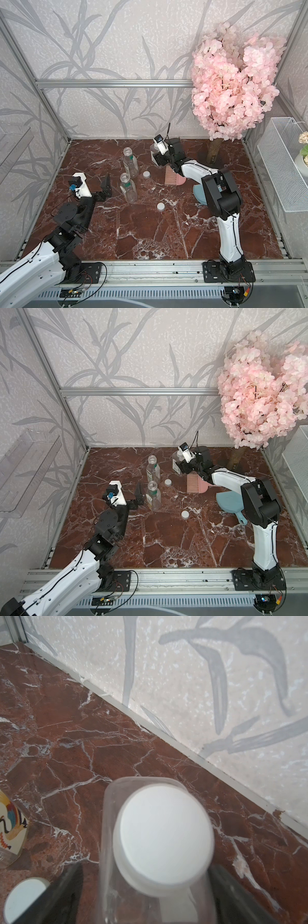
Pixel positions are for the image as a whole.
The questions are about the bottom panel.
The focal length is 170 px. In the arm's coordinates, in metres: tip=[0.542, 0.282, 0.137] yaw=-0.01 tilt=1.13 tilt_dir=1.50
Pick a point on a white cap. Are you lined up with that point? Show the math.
White cap: pixel (163, 833)
Going straight down, the gripper lands at: (144, 871)
Offset right in the image ~ 0.002 m
Offset up in the image ~ 0.005 m
Image right, in the arm's axes = (cos(yaw), sin(yaw)) = (cos(-0.01), sin(-0.01)) = (1.000, -0.010)
Image up, in the arm's axes = (-sin(yaw), cos(yaw)) = (0.010, 1.000)
Move = offset right * image right + offset up * image up = 0.002 * (1.000, -0.010) + 0.005 * (0.010, 1.000) = (0.002, 0.005) m
New position = tip + move = (0.542, 0.282) + (0.002, 0.005) = (0.544, 0.287) m
Distance to move = sqrt(0.002**2 + 0.005**2) = 0.005 m
Lined up (within 0.02 m)? 0.005 < 0.02, so yes
